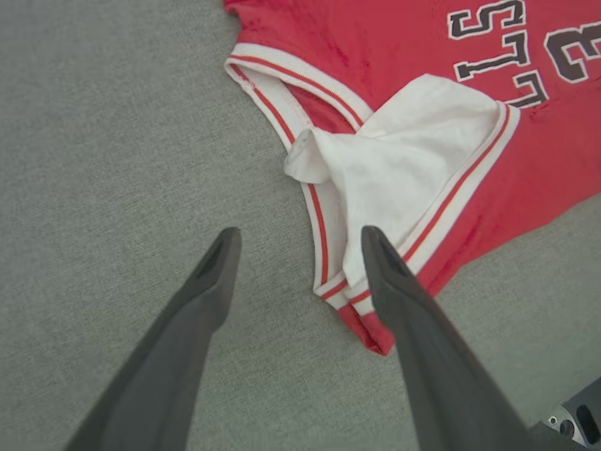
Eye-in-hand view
Depth comparison between pixel (x=3, y=325) and pixel (x=555, y=122): which is farther?
Answer:
Pixel (x=555, y=122).
Is pixel (x=251, y=46) at less than 41 cm from the camera? (yes/no)
Answer:
Yes.
Less than 10 cm from the camera: is that where the garment at (x=577, y=126) is? (yes/no)
Answer:
No.
depth from camera for pixel (x=442, y=62)
Answer:
20.7 cm.
Less than 40 cm from the camera: is that where pixel (x=471, y=332) is? (yes/no)
Answer:
Yes.
Taking depth into account, what's the distance between pixel (x=3, y=325) and the garment at (x=577, y=126)?
Answer:
39.9 cm.
